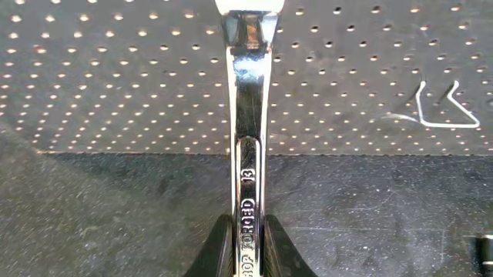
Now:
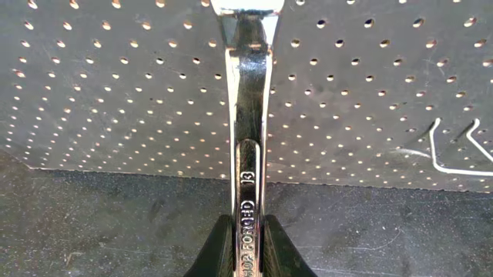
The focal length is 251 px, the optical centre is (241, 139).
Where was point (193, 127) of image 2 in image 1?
[202, 99]
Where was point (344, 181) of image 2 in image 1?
[340, 150]
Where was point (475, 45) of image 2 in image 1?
[452, 9]
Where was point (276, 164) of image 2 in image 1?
[278, 135]
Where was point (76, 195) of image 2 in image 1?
[86, 175]
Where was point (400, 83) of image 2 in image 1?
[389, 48]
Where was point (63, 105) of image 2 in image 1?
[79, 81]
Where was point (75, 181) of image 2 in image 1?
[84, 162]
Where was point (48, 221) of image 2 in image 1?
[61, 200]
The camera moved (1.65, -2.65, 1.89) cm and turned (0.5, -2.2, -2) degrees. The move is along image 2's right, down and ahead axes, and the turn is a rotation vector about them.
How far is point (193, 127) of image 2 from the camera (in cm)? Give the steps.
In image 1: (202, 99)
Lens distortion: small
With the camera's turn undone = (202, 99) rotated by (-0.5, 2.2, 2) degrees = (213, 100)
Parallax in y = 100 - 127 = -27 px
Pixels from centre = 100 - 139 = -39 px
Depth = (focal length * move down - pixels from centre * move ahead) / parallax = (251 * (-2.65) - (-39) * 1.89) / (-27) = (-665.15 - (-73.71)) / (-27) = -591.44 / (-27) = 21.9 cm
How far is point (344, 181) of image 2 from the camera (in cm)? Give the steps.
In image 1: (340, 150)
Lens distortion: small
With the camera's turn undone = (340, 150) rotated by (-0.5, 2.2, 2) degrees = (351, 156)
Parallax in y = 156 - 181 = -25 px
Pixels from centre = 156 - 139 = 17 px
Depth = (focal length * move down - pixels from centre * move ahead) / parallax = (251 * (-2.65) - 17 * 1.89) / (-25) = (-665.15 - 32.13) / (-25) = -697.28 / (-25) = 27.9 cm
